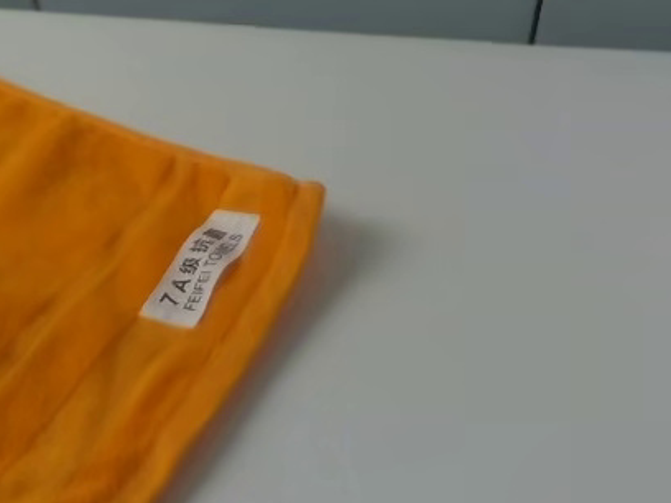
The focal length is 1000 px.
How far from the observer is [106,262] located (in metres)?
0.484

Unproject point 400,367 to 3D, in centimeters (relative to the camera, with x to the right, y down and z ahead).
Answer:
(3.0, 5.4, 46.6)

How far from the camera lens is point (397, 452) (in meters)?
0.431

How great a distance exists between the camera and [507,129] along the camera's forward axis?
61.3cm

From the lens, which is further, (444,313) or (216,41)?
(216,41)

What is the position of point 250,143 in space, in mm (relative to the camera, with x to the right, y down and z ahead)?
(-49, -63, 591)

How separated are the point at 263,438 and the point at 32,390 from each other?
99mm

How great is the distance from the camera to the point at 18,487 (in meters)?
0.390

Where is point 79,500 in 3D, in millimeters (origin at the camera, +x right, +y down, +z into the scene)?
(-98, 96, 385)

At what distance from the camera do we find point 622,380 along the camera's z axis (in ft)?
1.538

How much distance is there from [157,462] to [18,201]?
178 mm

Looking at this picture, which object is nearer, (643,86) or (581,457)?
(581,457)

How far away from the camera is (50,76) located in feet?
2.063

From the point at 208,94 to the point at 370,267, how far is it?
0.589 ft

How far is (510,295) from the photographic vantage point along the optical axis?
0.506 m

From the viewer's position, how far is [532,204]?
1.836ft

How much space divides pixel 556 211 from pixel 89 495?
300 mm

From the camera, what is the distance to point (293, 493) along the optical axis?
41.4cm

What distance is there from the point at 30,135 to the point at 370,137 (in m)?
0.191

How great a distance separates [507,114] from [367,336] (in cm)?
21.2

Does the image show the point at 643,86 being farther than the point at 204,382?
Yes
